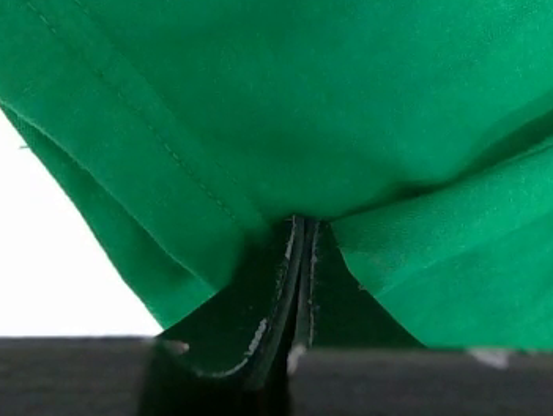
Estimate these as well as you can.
Query: Of pixel (487, 273) and pixel (448, 128), which lies nearer to the camera?
Result: Should be pixel (448, 128).
Query: Any idea how far pixel (448, 128) is from pixel (531, 14) (centimeters)?
Result: They're about 3.0 centimetres apart.
Query: From the viewpoint of this shot, is pixel (426, 74) under 20 centimetres away? (Y/N)
Result: Y.
